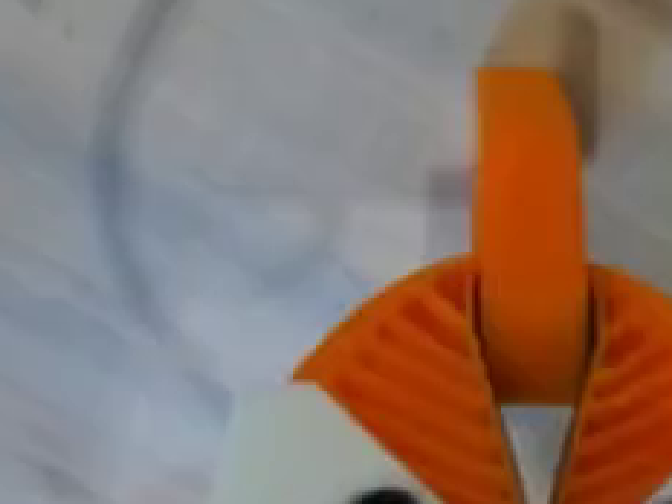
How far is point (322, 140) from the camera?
263 millimetres

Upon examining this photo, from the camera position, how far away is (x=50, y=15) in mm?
262

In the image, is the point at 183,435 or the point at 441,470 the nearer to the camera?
the point at 441,470

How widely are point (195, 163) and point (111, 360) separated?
0.062m

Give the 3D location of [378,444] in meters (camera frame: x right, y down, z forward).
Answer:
(0.006, 0.028, 0.155)

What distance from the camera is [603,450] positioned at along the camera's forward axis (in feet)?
0.510

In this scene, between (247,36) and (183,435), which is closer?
(247,36)

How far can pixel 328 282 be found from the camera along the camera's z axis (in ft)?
0.911

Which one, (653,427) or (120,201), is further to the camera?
(120,201)

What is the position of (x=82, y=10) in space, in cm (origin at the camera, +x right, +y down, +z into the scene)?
(-5.8, -5.6, 26.0)

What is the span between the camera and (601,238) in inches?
10.27

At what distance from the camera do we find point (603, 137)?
0.251 m

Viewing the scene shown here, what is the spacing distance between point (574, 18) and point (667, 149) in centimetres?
3.9

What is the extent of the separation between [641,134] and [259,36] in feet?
0.308

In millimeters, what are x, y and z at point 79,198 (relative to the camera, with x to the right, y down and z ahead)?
(-63, -13, 279)

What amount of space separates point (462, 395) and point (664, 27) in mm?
118

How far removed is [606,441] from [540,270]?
37mm

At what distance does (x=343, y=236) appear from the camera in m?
0.272

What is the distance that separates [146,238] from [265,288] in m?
0.032

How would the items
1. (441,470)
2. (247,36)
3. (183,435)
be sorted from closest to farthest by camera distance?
(441,470) → (247,36) → (183,435)

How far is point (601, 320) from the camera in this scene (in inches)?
7.00

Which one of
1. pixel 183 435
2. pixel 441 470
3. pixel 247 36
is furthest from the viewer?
pixel 183 435

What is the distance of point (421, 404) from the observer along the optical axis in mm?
166
